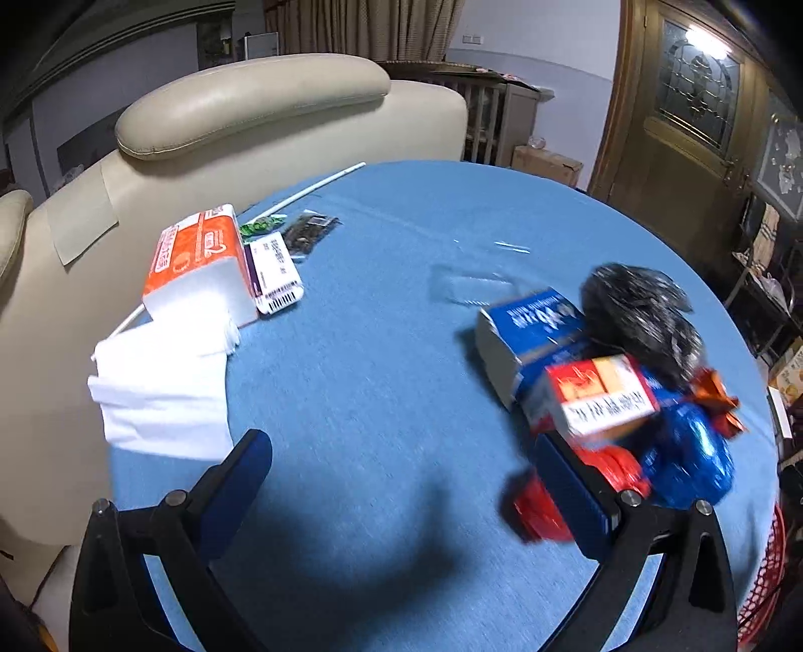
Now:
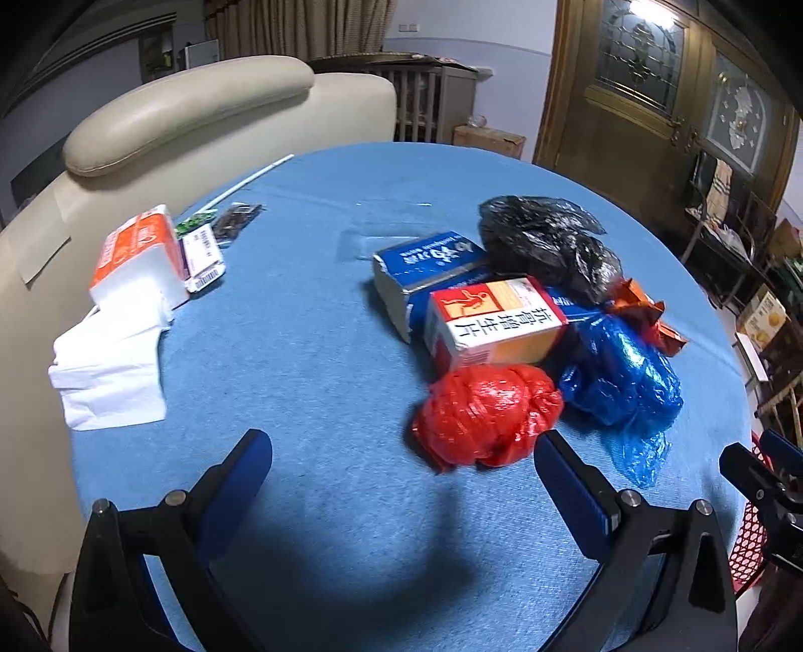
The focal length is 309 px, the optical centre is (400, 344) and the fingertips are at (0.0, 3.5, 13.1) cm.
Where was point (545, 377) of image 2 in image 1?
[636, 464]
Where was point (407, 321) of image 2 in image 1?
[513, 390]
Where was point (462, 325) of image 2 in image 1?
[575, 408]
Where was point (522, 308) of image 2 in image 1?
[622, 391]
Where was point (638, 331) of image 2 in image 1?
[711, 420]
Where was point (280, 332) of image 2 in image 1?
[369, 380]
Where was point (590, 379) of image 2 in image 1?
[665, 463]
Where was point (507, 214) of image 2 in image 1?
[617, 287]
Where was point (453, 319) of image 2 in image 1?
[567, 401]
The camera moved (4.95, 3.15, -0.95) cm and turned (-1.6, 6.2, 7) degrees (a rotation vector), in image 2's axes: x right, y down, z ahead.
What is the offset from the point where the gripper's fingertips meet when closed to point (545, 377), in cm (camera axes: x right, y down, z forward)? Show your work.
Same point in image 1: (636, 464)
Lens distortion: too large to triangulate
Estimated depth ~ 15.6 cm
Right of the camera ~ 8.0 cm
Down from the camera ~ 1.9 cm
From the fingertips = (right, down, depth) - fingertips = (8.0, 1.9, 15.6) - (0.0, 3.5, 13.1) = (8.0, -1.6, 2.5) cm
Would the fingertips close on that exact spot? no
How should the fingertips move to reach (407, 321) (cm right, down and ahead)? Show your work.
Same point in image 1: (513, 390)
Lens distortion: too large to triangulate
Estimated depth ~ 20.5 cm
Right of the camera = (x - centre x) * depth / focal length = (407 - 400) * 20.5 / 309 = 0.5 cm
Down from the camera = (y - centre y) * depth / focal length = (321 - 344) * 20.5 / 309 = -1.5 cm
From the fingertips = (right, down, depth) - fingertips = (0.5, -1.5, 20.5) - (0.0, 3.5, 13.1) = (0.5, -5.0, 7.4) cm
Would the fingertips close on that exact spot? no
